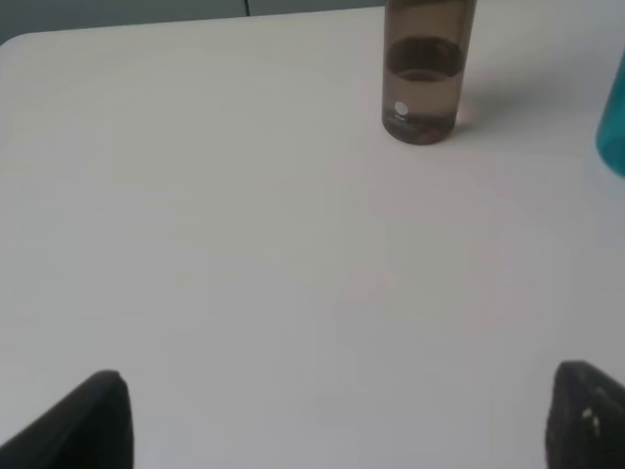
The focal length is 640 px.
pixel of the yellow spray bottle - no yellow spray bottle in this image
